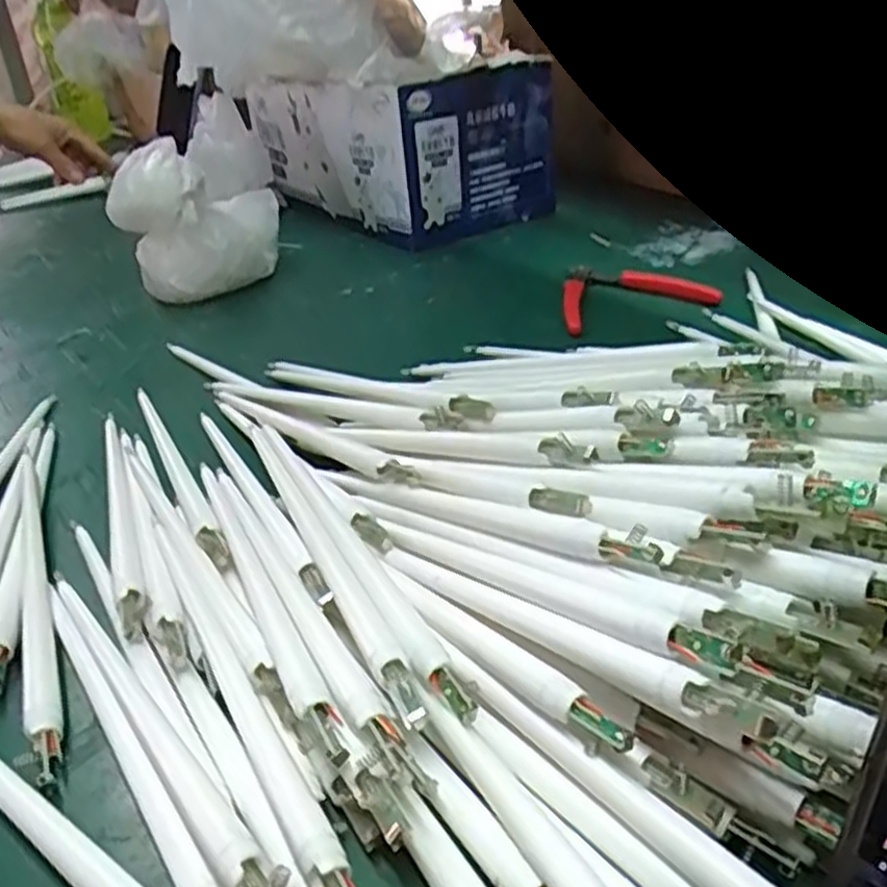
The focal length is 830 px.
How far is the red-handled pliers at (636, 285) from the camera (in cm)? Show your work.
Edges: (564, 324), (720, 290)
True size parallel to the image plane: about 11.0 cm
Apparent size = sqrt((720 - 564)^2 + (324 - 290)^2) = 160 px
Depth = focal length * true size / apparent size = 830 * 11.0 / 160 = 57.1 cm
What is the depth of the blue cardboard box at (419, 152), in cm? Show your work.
Edges: (272, 170), (553, 142)
True size parallel to the image plane: about 27.2 cm
Apparent size = sqrt((553 - 272)^2 + (170 - 142)^2) = 282 px
Depth = focal length * true size / apparent size = 830 * 27.2 / 282 = 80.1 cm
